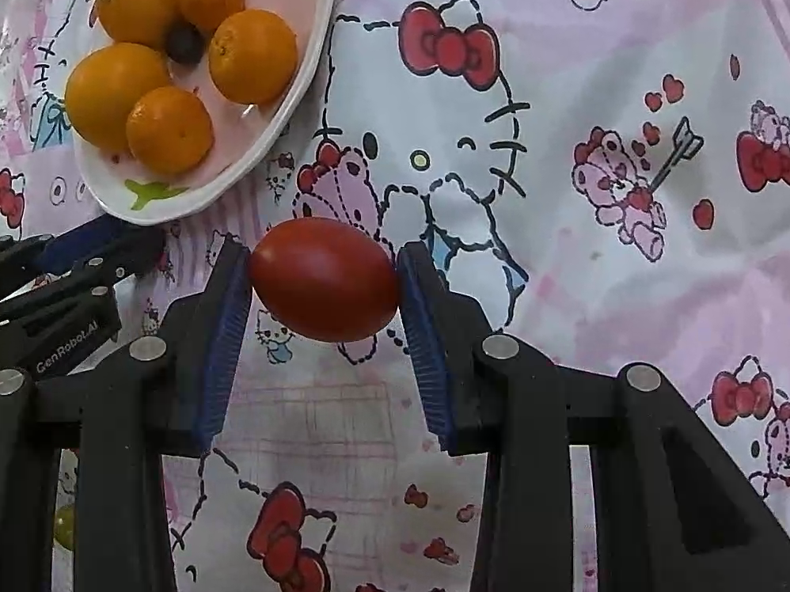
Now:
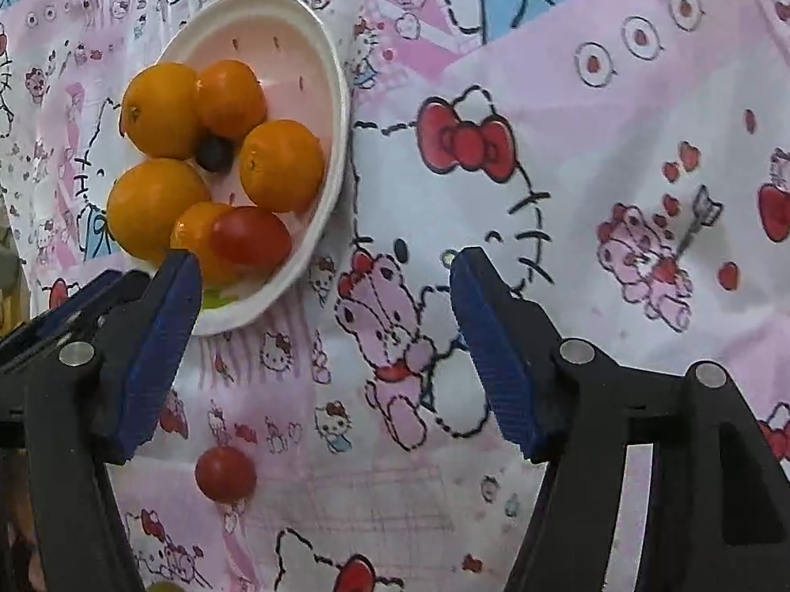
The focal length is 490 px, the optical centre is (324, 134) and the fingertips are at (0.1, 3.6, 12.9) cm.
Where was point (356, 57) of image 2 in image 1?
out of view
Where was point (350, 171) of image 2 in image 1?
[325, 63]
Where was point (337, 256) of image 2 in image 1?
[300, 151]
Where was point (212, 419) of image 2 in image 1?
[147, 320]
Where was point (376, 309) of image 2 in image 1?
[336, 205]
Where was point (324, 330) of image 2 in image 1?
[277, 226]
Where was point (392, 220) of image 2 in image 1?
[364, 113]
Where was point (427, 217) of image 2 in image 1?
[400, 114]
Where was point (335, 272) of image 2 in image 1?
[295, 168]
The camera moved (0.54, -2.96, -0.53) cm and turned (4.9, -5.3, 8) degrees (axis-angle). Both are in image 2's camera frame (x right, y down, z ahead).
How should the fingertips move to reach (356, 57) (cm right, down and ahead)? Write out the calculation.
In image 1: out of view, so can't triangulate
Estimated depth ~ 22.4 cm
Right of the camera = (x - centre x) * depth / focal length = (356 - 324) * 22.4 / 490 = 1.5 cm
Down from the camera = (y - centre y) * depth / focal length = (57 - 134) * 22.4 / 490 = -3.5 cm
Offset = (right, down, depth) - fingertips = (1.5, -3.5, 22.4) - (0.1, 3.6, 12.9) = (1.4, -7.1, 9.5) cm
Between the fingers? no
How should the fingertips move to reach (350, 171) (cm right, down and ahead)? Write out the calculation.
In image 1: (325, 63)
Lens distortion: small
Corrected for the turn = (325, 63) rotated by (-4.9, 5.3, -8) degrees = (363, 102)
Disparity in y = 102 - 171 = -69 px
Pixels from centre = 102 - 134 = -32 px
Depth = (focal length * move down - pixels from centre * move ahead) / disparity = (490 * (-2.96) - (-32) * (-0.53)) / (-69) = (-1450.4 - 16.96) / (-69) = -1467.36 / (-69) = 21.3 cm
Right of the camera = (x - centre x) * depth / focal length = (350 - 324) * 21.3 / 490 = 1.1 cm
Down from the camera = (y - centre y) * depth / focal length = (171 - 134) * 21.3 / 490 = 1.6 cm
Offset = (right, down, depth) - fingertips = (1.1, 1.6, 21.3) - (0.1, 3.6, 12.9) = (1.0, -2.0, 8.4) cm
Between the fingers? no
